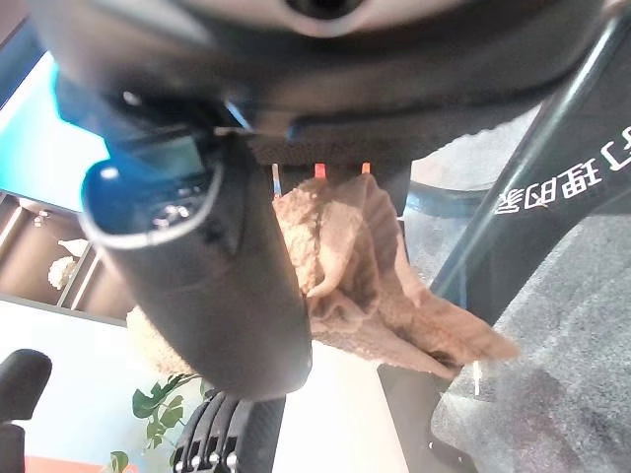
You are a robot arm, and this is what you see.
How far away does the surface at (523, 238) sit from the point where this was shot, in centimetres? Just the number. 28.4
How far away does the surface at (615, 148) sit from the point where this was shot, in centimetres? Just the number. 21.0
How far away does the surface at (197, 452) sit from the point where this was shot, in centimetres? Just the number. 16.0
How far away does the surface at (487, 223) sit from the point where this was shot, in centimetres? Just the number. 31.0
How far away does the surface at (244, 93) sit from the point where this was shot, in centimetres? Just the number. 4.9
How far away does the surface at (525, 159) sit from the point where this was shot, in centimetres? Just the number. 28.5
